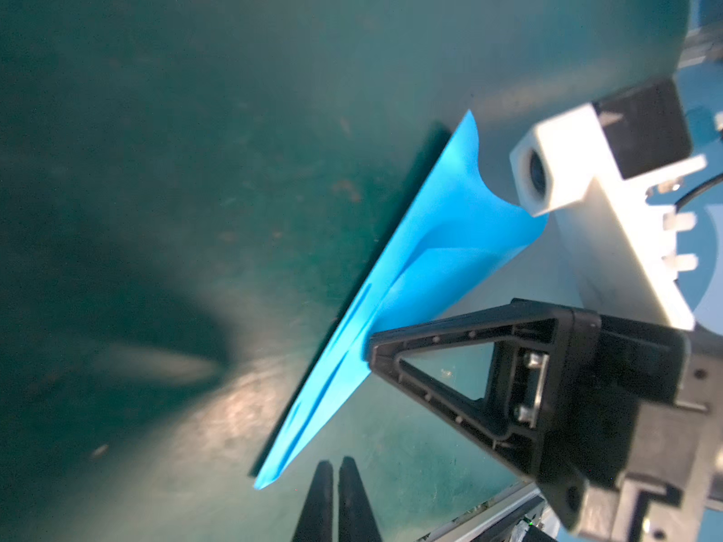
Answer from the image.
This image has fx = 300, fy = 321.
The paper plane @ (446, 243) — depth? A rough figure will do.
Answer:
The photo places the paper plane @ (446, 243) at a depth of 17 cm.
Pixel (194, 163) — depth? A rough figure will do.
Answer:
The photo places pixel (194, 163) at a depth of 9 cm.
Pixel (291, 360) — depth? A rough figure will do.
Answer:
The photo places pixel (291, 360) at a depth of 12 cm.
Pixel (578, 332) — depth? A rough figure will do.
Answer:
The photo places pixel (578, 332) at a depth of 12 cm.
Pixel (437, 434) — depth? A rough figure will do.
Answer:
The photo places pixel (437, 434) at a depth of 22 cm.
